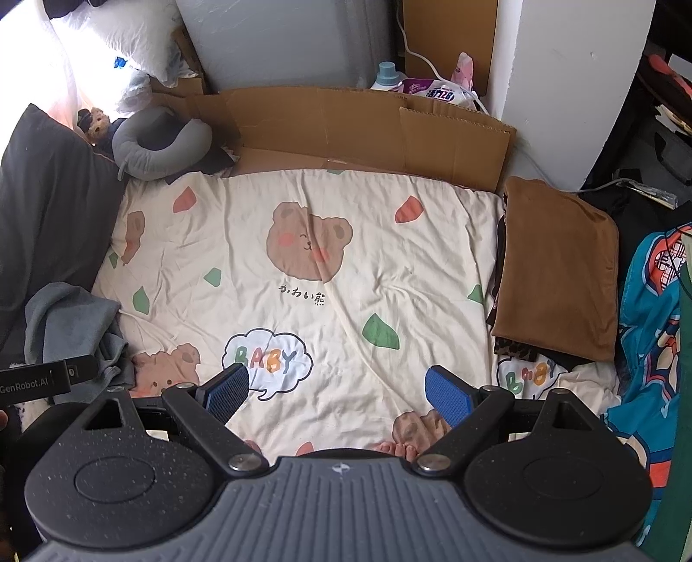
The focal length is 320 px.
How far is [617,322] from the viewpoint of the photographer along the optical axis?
45.8cm

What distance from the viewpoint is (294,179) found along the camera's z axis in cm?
76.1

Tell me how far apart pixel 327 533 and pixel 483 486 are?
0.027 m

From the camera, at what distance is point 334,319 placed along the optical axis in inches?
23.52

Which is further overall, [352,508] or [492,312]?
[492,312]

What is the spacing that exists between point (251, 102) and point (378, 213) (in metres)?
0.453

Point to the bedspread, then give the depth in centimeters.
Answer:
[302, 241], 68.1 centimeters

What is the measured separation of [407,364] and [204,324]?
1.368ft

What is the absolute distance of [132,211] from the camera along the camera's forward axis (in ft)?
2.405

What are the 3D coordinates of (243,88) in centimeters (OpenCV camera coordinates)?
(-26.0, -53.3, 67.0)

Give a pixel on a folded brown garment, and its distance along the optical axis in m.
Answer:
[557,267], 0.471 m

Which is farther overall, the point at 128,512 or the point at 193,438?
the point at 193,438

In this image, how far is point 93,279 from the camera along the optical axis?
0.706 meters

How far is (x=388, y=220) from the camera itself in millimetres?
675

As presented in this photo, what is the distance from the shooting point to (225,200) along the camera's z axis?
763mm

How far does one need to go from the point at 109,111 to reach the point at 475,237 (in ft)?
3.517

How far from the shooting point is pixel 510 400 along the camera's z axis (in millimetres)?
76

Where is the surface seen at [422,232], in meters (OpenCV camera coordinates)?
(0.161, -0.131, 0.648)

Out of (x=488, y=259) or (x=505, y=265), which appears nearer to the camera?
(x=505, y=265)
